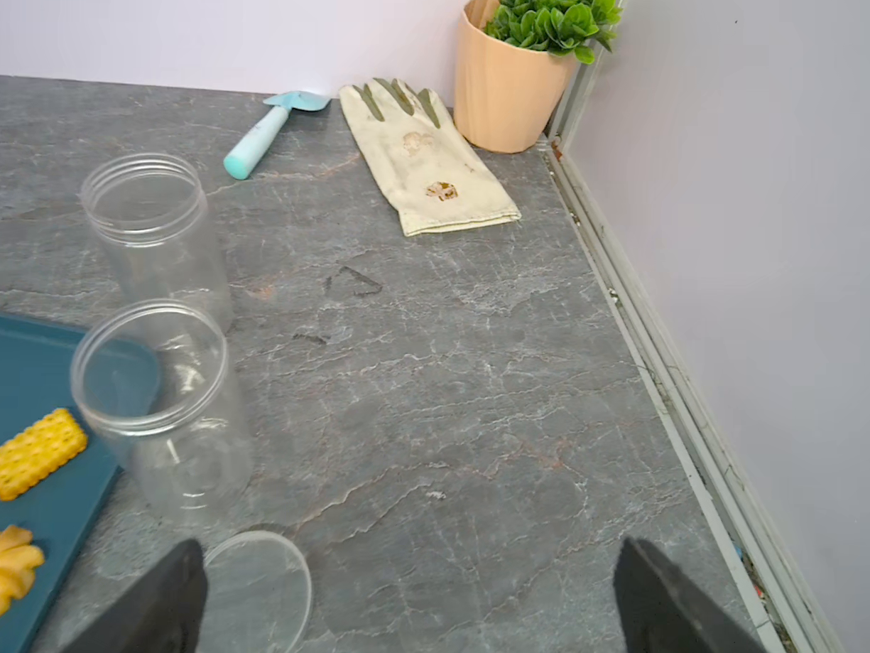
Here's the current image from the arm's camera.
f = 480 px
Operator: Estimate depth: the blue tray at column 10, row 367. Use cm.
Robot: It's roughly 33.1 centimetres from the lens.
Operator: The blue tray, left of the hand or right of it?
Robot: Should be left.
